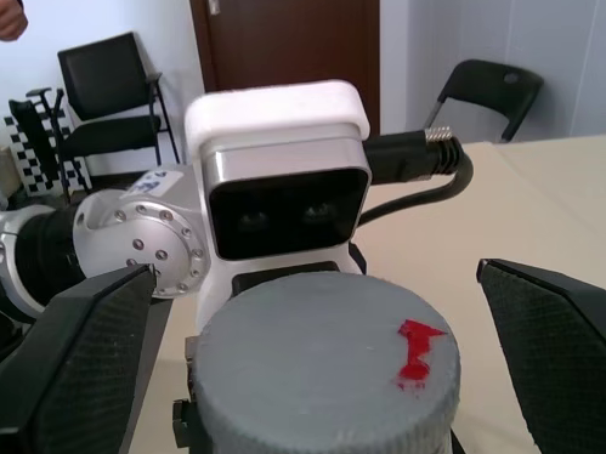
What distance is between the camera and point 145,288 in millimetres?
94

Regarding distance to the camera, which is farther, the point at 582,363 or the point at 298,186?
the point at 298,186

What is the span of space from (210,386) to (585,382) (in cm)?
5.5

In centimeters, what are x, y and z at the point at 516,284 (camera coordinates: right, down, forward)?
(3.9, 1.1, 8.9)

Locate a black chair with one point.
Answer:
(105, 98)

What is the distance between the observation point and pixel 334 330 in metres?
0.082

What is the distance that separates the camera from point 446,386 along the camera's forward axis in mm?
73

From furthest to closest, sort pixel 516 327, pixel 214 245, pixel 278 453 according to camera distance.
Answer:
pixel 214 245, pixel 516 327, pixel 278 453

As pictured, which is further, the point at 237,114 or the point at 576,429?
the point at 237,114

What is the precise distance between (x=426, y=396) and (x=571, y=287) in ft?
0.100

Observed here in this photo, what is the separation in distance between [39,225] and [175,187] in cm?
8.2

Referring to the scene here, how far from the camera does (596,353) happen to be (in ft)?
0.220

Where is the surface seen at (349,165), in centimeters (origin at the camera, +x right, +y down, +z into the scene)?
(1.1, -1.5, 11.5)

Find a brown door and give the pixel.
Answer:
(287, 21)

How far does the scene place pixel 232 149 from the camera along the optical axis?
113 mm

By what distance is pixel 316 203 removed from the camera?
12.3 cm

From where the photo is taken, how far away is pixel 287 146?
0.114 m

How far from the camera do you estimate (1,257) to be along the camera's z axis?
24.0cm

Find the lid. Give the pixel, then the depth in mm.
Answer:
(328,367), 75 mm

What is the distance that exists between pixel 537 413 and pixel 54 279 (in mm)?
233
